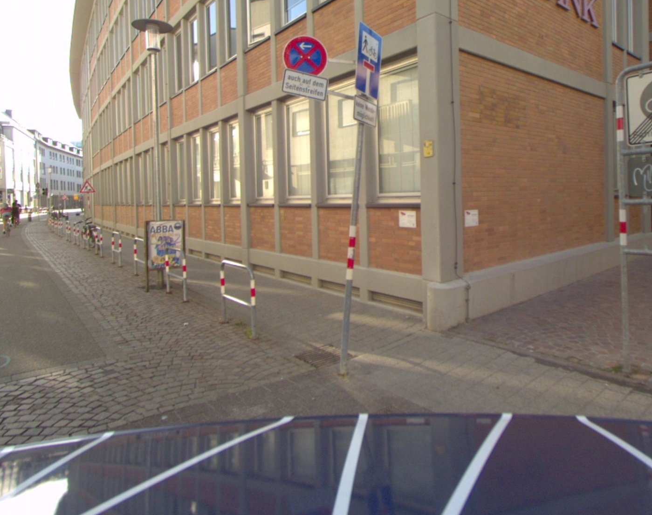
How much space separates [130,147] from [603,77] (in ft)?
56.0

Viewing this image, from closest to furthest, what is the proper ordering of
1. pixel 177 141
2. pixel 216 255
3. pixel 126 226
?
1. pixel 216 255
2. pixel 177 141
3. pixel 126 226

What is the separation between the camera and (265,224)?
842 cm

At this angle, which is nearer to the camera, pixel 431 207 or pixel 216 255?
pixel 431 207

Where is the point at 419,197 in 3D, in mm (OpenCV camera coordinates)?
(1155, -733, 5034)

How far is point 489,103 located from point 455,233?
192 cm

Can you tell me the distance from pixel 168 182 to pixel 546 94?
11.7 metres

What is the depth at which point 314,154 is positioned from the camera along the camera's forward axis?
689cm

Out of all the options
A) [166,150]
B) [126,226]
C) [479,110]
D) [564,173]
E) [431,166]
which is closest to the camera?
[431,166]

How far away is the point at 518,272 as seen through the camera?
6.12 m

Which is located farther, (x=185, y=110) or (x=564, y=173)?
(x=185, y=110)

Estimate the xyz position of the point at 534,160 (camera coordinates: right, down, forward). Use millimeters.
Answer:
(3282, -1510, 6225)

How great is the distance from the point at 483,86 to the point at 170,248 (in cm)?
600

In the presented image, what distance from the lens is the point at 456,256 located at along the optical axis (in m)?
5.14

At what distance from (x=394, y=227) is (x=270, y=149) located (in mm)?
3791

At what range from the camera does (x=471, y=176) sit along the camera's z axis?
534 cm

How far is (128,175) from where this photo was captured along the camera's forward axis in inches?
756

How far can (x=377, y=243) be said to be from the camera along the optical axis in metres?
5.89

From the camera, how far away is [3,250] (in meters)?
16.7

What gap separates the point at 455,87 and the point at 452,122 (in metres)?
0.43

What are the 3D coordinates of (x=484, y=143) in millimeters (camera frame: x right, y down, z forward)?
(2169, -1544, 5437)

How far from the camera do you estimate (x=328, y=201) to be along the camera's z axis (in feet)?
22.8

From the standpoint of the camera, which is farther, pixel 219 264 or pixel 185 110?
pixel 185 110
